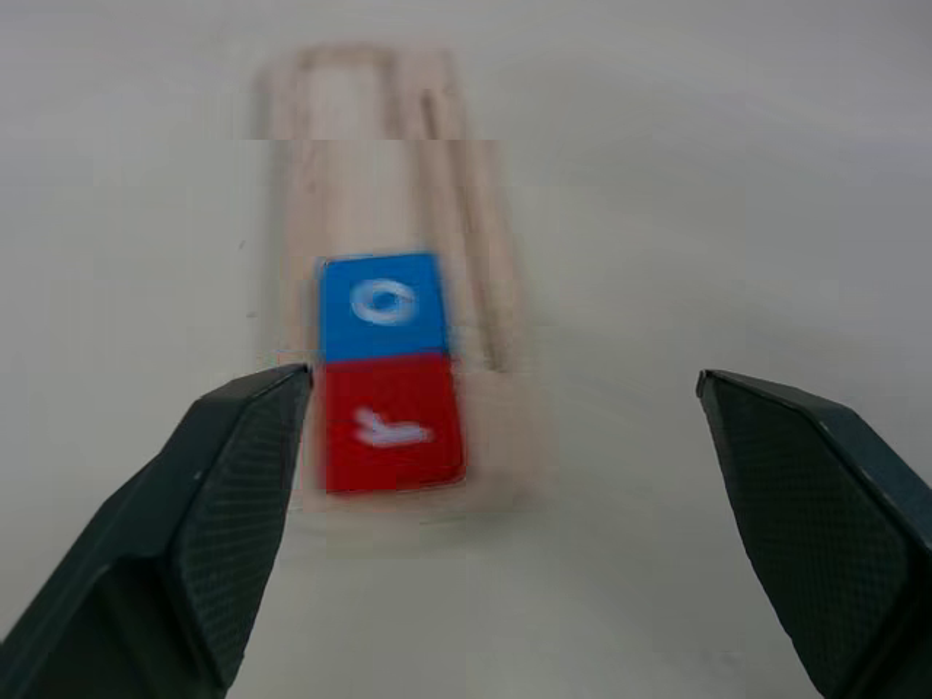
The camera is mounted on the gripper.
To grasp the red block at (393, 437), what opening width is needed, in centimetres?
about 3.1 cm
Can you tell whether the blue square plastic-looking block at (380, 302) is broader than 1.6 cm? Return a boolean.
true
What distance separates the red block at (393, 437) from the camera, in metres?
about 0.132 m
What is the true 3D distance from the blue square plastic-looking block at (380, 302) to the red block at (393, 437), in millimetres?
about 39 mm
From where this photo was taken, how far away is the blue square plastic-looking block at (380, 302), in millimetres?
about 153 mm
